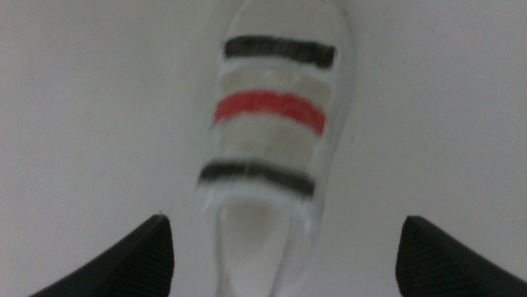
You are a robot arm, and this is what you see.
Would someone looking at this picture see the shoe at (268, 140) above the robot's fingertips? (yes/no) Yes.
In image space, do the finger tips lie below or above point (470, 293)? Above.
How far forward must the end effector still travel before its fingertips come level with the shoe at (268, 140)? 0.7 inches.
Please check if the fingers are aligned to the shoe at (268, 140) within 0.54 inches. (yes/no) No.
